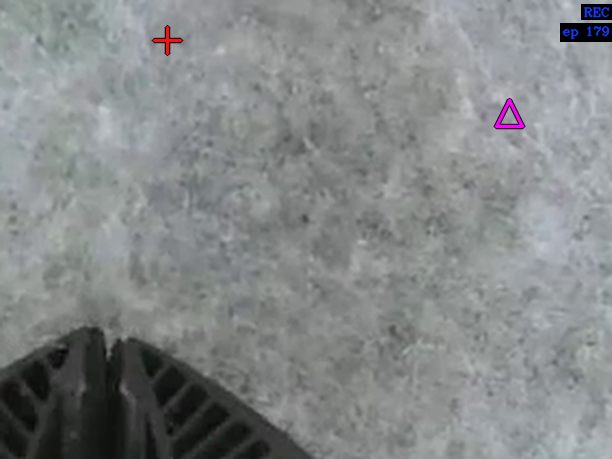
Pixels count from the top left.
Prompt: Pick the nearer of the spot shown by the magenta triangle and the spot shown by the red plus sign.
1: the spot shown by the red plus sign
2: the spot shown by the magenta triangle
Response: 1: the spot shown by the red plus sign

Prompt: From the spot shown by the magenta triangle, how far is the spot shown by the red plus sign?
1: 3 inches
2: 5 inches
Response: 1: 3 inches

